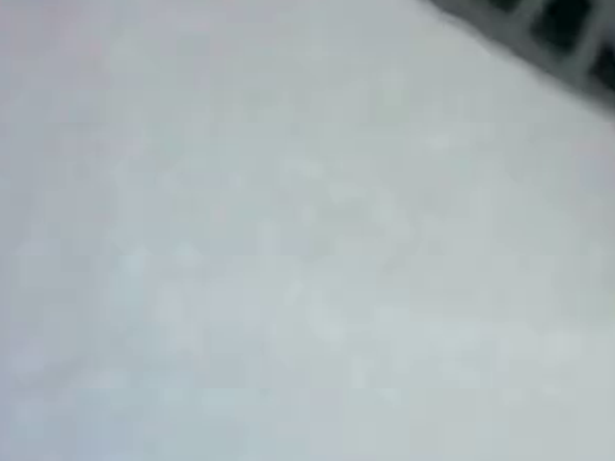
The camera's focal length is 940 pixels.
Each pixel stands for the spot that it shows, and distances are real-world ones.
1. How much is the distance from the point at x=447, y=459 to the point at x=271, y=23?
75mm
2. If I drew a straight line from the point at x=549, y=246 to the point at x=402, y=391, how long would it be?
33mm
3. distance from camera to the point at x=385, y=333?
148mm
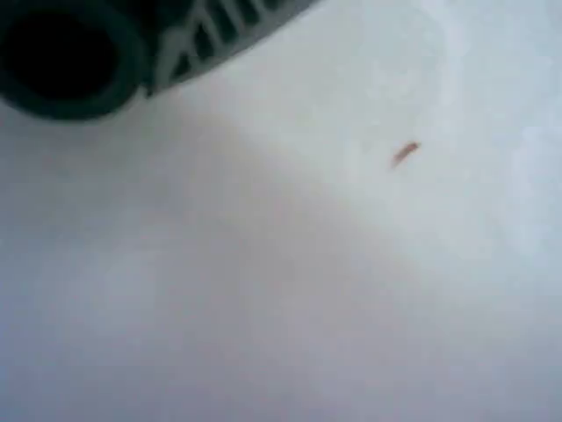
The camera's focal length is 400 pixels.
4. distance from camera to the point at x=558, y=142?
126mm
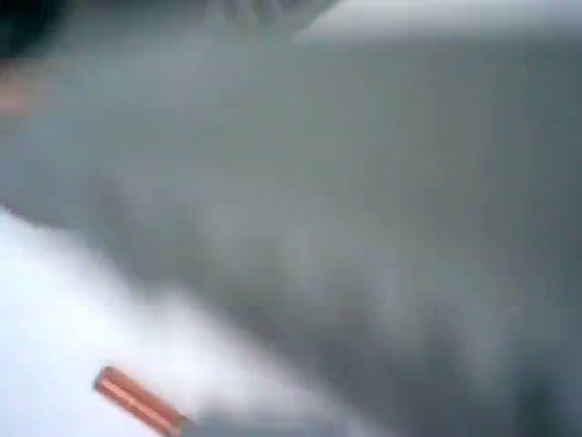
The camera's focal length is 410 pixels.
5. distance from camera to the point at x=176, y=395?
198mm
